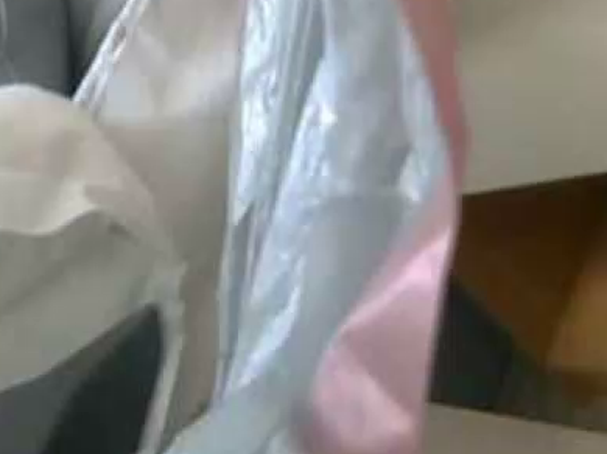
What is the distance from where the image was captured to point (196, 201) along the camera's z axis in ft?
2.156

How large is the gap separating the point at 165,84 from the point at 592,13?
414mm

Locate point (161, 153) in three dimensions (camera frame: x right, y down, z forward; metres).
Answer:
(-0.118, -0.047, 0.658)

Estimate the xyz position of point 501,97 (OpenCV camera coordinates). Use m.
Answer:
(0.120, -0.059, 0.448)

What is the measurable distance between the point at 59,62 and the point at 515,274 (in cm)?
47.3

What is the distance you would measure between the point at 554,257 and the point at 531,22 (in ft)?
1.325

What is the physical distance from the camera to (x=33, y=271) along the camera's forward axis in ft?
1.801

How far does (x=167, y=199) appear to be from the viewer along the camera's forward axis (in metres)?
0.648

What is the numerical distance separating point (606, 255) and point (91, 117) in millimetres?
488

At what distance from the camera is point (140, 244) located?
58.4cm

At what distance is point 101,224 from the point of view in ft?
1.830

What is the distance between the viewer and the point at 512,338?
0.734 metres

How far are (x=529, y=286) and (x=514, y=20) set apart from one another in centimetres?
38.3

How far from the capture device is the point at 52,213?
527 millimetres

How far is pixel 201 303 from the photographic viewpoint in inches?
24.17

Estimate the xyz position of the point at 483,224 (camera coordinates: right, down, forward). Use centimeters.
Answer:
(17.3, -0.2, 71.3)

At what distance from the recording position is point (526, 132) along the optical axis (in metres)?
0.460
